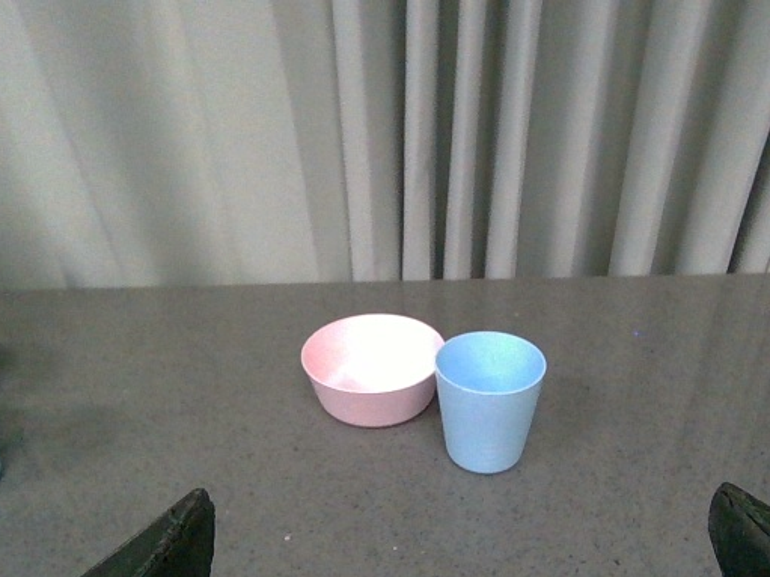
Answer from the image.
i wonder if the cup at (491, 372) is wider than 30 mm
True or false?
True
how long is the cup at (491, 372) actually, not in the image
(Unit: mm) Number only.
102
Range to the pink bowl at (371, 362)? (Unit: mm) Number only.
551
